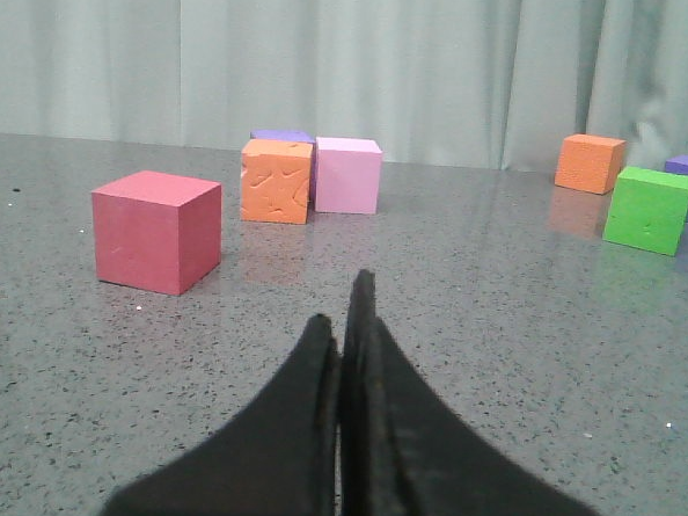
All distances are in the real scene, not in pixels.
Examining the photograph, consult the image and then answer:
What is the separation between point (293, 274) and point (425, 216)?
199 mm

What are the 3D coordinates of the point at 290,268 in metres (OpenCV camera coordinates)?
(-0.040, 0.008, 0.419)

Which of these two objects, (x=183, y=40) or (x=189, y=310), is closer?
(x=189, y=310)

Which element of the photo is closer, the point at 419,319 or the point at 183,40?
the point at 419,319

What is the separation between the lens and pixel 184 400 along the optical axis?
0.271m

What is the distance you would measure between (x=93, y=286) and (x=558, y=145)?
2.070 ft

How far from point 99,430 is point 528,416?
194 millimetres

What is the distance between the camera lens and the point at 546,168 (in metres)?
0.785

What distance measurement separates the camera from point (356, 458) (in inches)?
3.34

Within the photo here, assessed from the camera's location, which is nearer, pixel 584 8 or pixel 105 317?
pixel 105 317

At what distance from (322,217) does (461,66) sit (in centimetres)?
33.8

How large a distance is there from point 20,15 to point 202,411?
67.9 centimetres

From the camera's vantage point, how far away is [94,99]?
75.1cm

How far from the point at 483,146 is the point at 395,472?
755mm

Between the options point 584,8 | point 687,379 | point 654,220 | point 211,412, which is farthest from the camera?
point 584,8

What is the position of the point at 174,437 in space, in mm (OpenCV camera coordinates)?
(-72, 76, 248)

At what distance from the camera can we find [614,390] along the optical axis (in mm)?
304

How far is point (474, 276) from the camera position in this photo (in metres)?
0.428

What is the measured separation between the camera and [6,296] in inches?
13.85

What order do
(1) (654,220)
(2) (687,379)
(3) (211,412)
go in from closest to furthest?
(3) (211,412)
(2) (687,379)
(1) (654,220)

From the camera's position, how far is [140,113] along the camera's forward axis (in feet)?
2.481

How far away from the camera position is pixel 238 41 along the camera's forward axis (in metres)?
0.719

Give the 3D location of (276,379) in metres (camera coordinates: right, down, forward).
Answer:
(-0.010, 0.019, 0.088)
